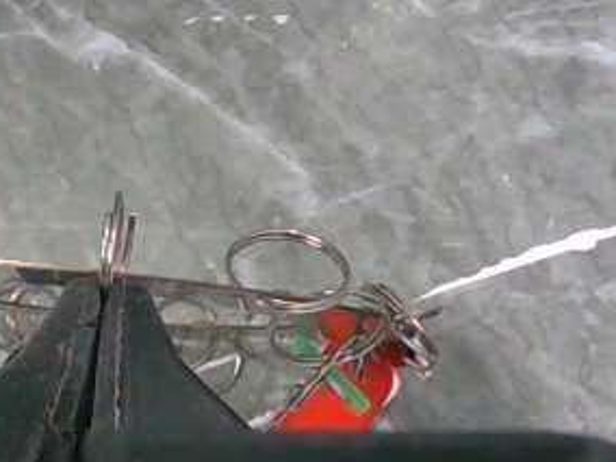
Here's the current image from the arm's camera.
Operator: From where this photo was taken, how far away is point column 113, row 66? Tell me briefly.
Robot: In camera coordinates, point column 113, row 66 has a depth of 0.307 meters.
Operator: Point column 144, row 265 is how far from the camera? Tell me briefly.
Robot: Point column 144, row 265 is at a depth of 0.291 meters.
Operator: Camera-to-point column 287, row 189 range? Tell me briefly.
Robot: Point column 287, row 189 sits 0.299 meters from the camera.
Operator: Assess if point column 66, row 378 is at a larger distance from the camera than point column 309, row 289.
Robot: Nope.
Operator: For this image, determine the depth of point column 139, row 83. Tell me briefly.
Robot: Point column 139, row 83 is at a depth of 0.306 meters.
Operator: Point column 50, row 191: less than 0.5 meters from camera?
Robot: Yep.
